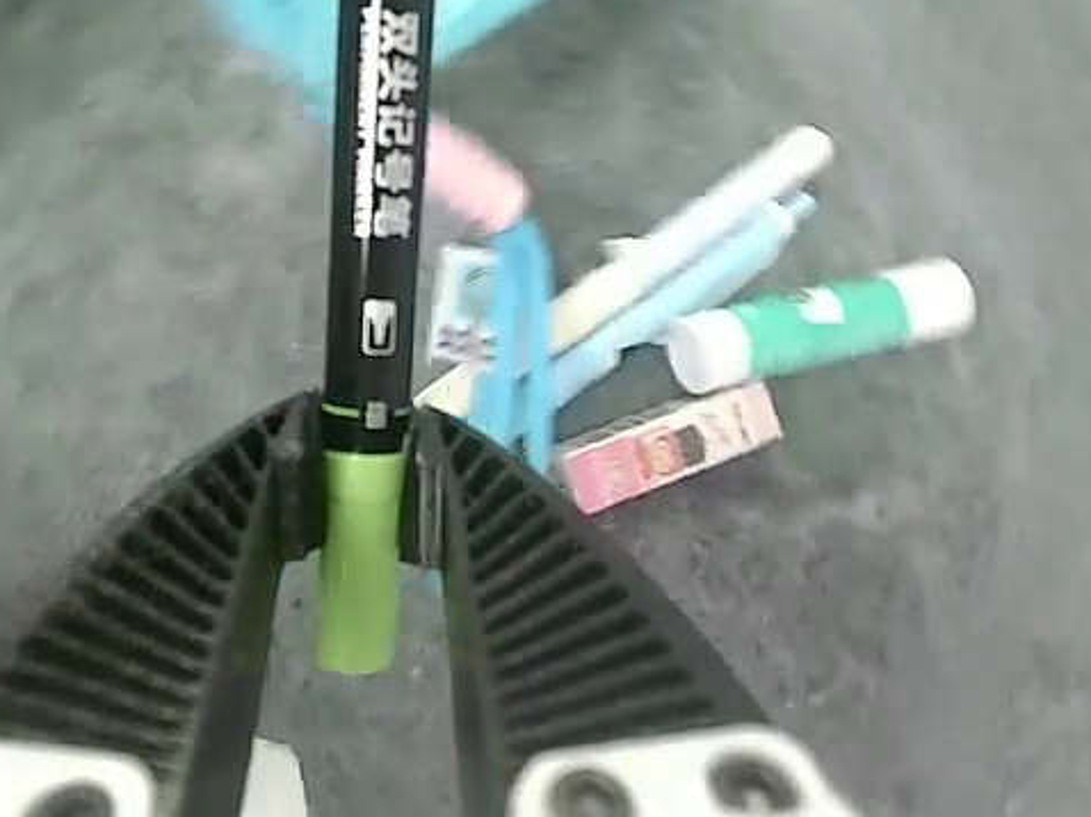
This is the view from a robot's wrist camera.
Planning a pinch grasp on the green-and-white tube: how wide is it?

Roughly 2.0 cm.

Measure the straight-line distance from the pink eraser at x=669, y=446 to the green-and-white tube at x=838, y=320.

Roughly 5.4 cm.

